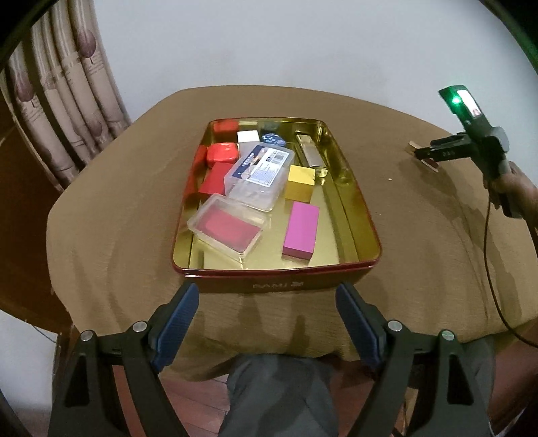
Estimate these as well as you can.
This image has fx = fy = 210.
The real width of the pink rectangular block at (300, 230) is roughly 2.8 cm.
Of the gold bar-shaped case and the pink rectangular block at (300, 230), the shallower in depth is the pink rectangular block.
From the viewpoint of this photo, the white block at (247, 135) is 27.1 cm away.
From where the picture was taken, the printed label is about 22.1 cm away.
The estimated distance from the red card at (227, 228) to the yellow cube at (300, 183) is 9.4 cm.
From the camera's viewpoint, the closer of the dark blue patterned disc and the yellow cube is the yellow cube.
